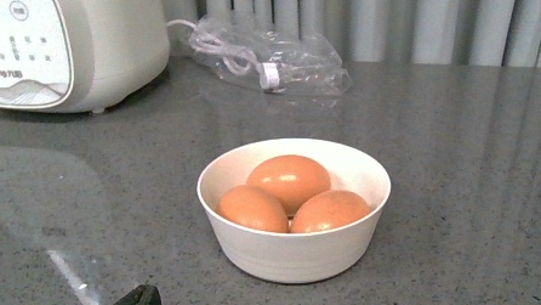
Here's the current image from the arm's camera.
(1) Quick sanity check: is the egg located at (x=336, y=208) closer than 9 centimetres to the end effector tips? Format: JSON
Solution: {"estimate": false}
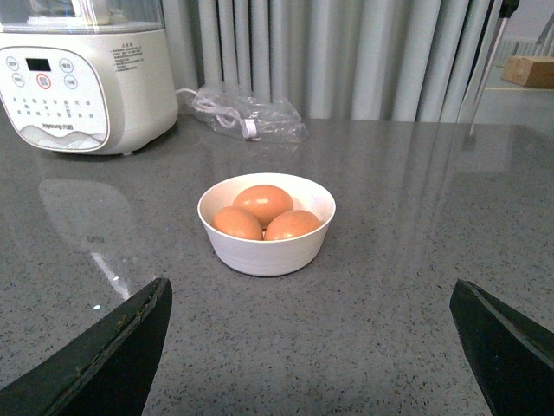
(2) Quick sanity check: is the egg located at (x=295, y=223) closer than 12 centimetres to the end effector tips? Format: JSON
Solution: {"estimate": false}
